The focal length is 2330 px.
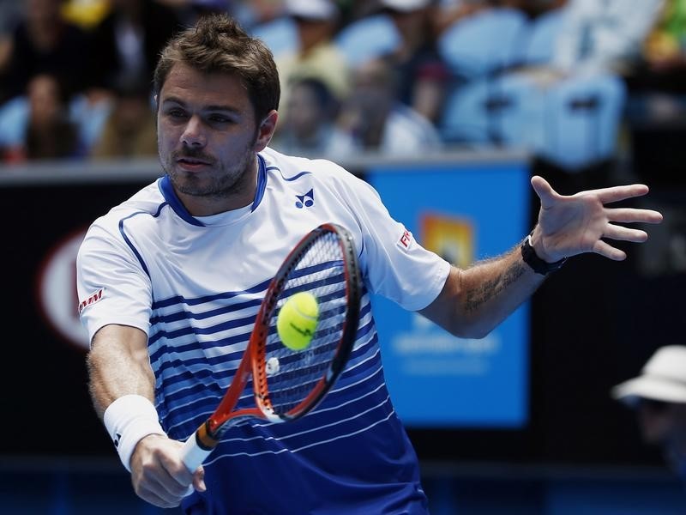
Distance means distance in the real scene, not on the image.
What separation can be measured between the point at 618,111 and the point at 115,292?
984 centimetres

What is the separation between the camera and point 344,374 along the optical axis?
23.4 ft

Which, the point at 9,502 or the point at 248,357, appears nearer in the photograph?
the point at 248,357

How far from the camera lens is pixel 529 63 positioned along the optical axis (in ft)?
54.8

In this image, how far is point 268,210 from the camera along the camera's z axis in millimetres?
7125

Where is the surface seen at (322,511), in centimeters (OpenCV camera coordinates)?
(-6, 74, 675)

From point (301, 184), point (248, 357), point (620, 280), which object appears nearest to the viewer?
point (248, 357)

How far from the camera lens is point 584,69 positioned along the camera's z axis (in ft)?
53.2

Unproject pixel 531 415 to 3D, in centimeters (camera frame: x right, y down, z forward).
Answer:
(132, 111, 1636)

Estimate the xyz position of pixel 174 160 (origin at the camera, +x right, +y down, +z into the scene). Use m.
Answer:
(-0.49, -0.28, 6.71)

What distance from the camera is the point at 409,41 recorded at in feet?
58.5

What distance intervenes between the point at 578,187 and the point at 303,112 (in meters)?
2.29

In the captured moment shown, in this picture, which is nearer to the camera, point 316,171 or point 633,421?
point 316,171

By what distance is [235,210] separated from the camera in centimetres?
701

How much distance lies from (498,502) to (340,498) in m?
9.97

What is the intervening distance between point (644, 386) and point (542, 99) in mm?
7131

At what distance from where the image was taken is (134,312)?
647cm

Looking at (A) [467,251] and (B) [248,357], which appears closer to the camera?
(B) [248,357]

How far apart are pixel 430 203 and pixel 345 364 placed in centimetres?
1134

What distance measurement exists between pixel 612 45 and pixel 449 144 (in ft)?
4.55

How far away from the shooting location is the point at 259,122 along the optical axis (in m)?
7.01

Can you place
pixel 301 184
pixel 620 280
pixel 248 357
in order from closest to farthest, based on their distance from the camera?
pixel 248 357, pixel 301 184, pixel 620 280

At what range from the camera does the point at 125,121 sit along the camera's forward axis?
61.4ft
